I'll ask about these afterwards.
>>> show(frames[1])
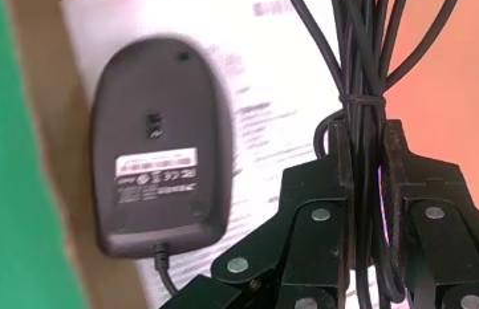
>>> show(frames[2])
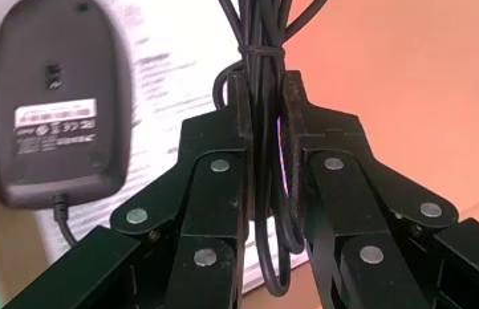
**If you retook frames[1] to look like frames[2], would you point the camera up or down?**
down

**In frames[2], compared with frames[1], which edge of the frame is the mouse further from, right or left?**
right

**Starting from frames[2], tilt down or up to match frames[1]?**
up

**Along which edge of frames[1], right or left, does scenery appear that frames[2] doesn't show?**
left

